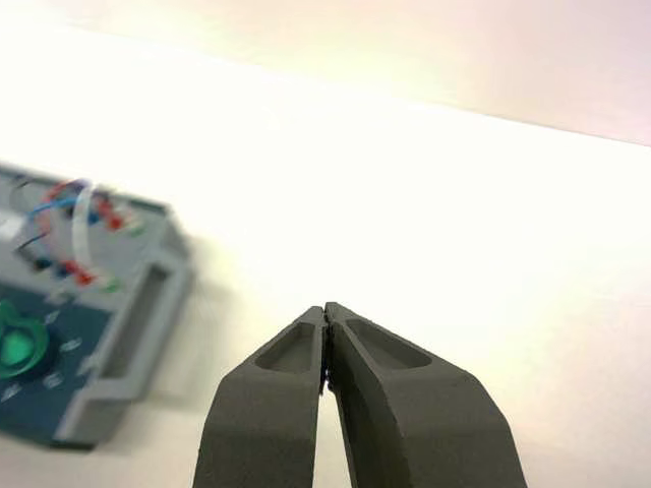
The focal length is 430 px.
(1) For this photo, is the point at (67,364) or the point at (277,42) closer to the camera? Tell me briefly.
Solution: The point at (67,364) is closer to the camera.
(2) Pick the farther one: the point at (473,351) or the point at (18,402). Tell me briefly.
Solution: Farther: the point at (473,351)
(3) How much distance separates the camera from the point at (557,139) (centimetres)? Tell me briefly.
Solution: I'd estimate 55.9 centimetres.
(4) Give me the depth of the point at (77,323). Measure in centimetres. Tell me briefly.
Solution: I'd say 33.9 centimetres.
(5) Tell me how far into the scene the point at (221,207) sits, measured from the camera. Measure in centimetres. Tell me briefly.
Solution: Roughly 49.5 centimetres.
